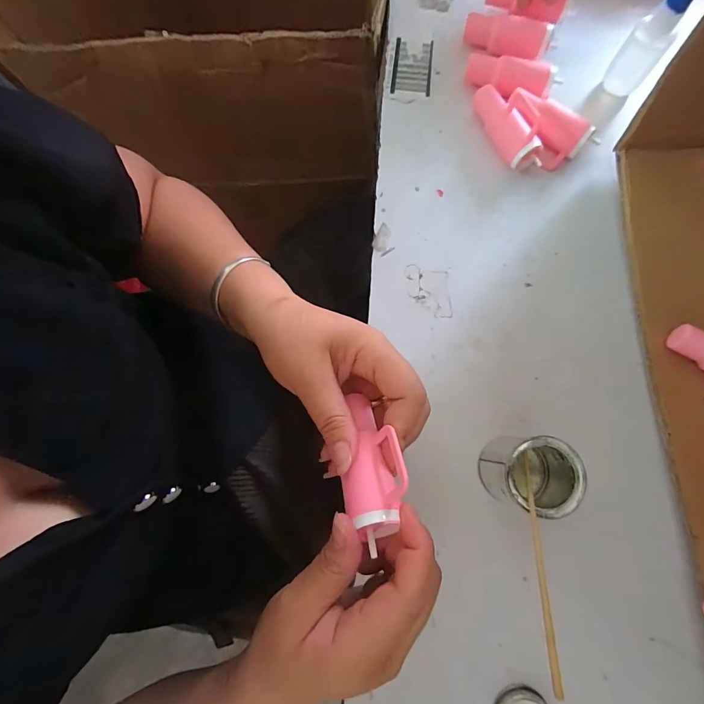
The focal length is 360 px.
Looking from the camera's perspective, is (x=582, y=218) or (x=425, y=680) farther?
(x=582, y=218)

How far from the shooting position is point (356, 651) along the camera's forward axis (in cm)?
15.6

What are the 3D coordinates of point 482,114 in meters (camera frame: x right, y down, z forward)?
(0.126, -0.227, 0.352)

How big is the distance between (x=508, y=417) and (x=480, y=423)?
25 mm

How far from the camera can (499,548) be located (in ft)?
0.896

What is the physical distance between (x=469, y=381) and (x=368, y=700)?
0.252m

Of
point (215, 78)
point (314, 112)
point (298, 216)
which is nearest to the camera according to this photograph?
point (215, 78)

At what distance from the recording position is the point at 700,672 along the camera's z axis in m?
0.239

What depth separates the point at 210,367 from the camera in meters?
0.328

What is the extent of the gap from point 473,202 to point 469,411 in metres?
0.199

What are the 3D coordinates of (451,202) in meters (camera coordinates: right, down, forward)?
(0.095, -0.142, 0.347)

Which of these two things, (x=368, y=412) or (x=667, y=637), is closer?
(x=368, y=412)

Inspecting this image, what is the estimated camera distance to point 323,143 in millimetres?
506

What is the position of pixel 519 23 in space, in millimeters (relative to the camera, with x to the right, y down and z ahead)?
(161, -315, 356)

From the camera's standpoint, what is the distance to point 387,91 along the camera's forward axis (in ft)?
1.237

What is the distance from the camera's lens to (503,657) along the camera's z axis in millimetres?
255

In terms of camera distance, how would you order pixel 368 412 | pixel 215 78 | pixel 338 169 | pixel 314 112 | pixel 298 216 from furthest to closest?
1. pixel 298 216
2. pixel 338 169
3. pixel 314 112
4. pixel 215 78
5. pixel 368 412

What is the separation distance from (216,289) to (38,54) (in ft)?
1.205

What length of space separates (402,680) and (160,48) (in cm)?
61.3

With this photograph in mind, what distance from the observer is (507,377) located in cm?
30.7

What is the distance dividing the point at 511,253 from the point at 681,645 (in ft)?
1.082

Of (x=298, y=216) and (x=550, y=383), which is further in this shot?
(x=298, y=216)

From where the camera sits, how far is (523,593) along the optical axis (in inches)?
10.54
